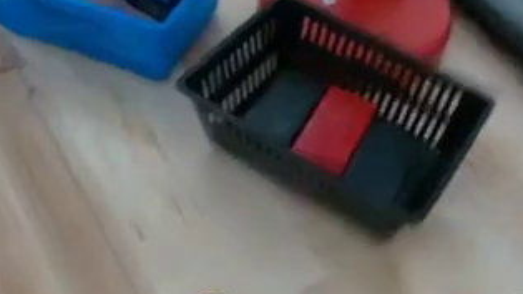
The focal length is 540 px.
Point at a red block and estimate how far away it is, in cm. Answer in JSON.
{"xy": [334, 132], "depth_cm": 34.0}
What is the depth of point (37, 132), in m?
0.334
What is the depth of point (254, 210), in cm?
32.4
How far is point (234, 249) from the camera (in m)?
0.309
